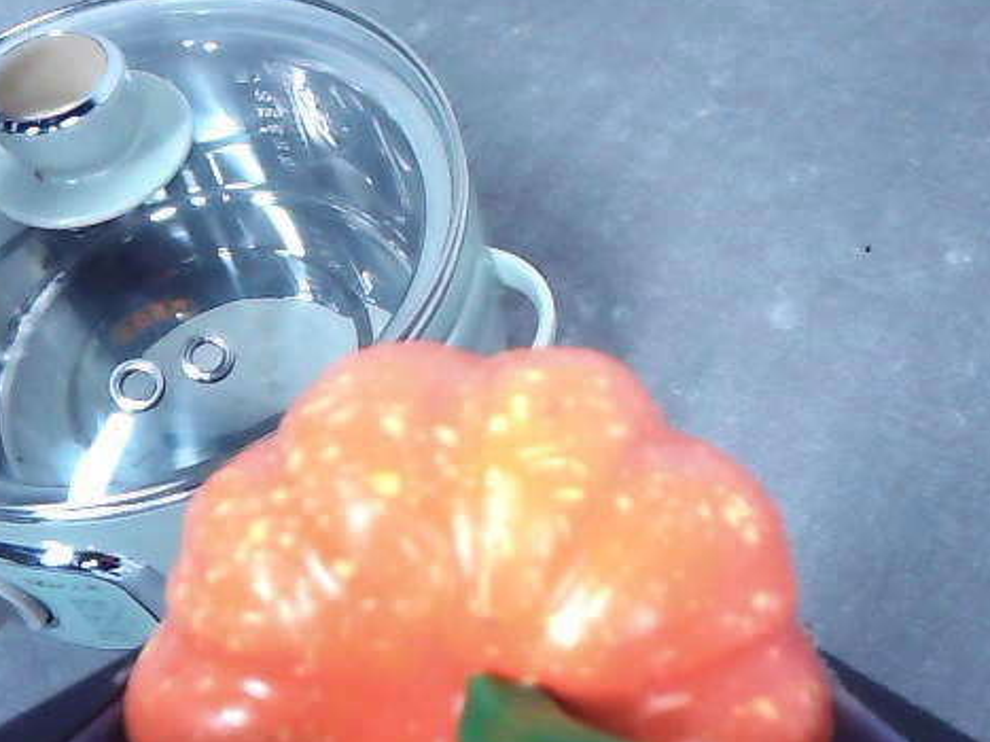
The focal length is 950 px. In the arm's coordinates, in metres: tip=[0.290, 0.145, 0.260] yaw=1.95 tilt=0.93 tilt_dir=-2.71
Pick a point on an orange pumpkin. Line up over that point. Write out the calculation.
Orange pumpkin: at (486, 543)
Where the gripper would land: (480, 662)
Gap right in the picture ≈ 0.003 m
Gap up in the picture ≈ -0.004 m
Picture right, in the arm's axes = (cos(yaw), sin(yaw)) = (cos(1.95), sin(1.95)) = (-0.370, 0.929)
Picture up, in the arm's axes = (-sin(yaw), cos(yaw)) = (-0.929, -0.370)
Move = gap right * picture right + gap up * picture up = 0.003 * (-0.370, 0.929) + (-0.004) * (-0.929, -0.370) = (0.003, 0.004) m
New position = tip + move = (0.290, 0.145) + (0.003, 0.004) = (0.293, 0.149) m
Length of the move = sqrt(0.003^2 + 0.004^2) = 0.005 m
Lined up to begin with (within 0.02 m)? 0.005 < 0.02, so yes
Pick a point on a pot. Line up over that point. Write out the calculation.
Pot: at (20, 579)
Where the gripper would land: (480, 662)
Gap right in the picture ≈ -0.159 m
Gap up in the picture ≈ 0.088 m
Picture right, in the arm's axes = (cos(yaw), sin(yaw)) = (cos(1.95), sin(1.95)) = (-0.370, 0.929)
Picture up, in the arm's axes = (-sin(yaw), cos(yaw)) = (-0.929, -0.370)
Move = gap right * picture right + gap up * picture up = -0.159 * (-0.370, 0.929) + 0.088 * (-0.929, -0.370) = (-0.023, -0.180) m
New position = tip + move = (0.290, 0.145) + (-0.023, -0.180) = (0.267, -0.035) m
Length of the move = sqrt((-0.023)^2 + (-0.180)^2) = 0.181 m
Lined up to begin with (within 0.02 m)? 0.181 >= 0.02, so no
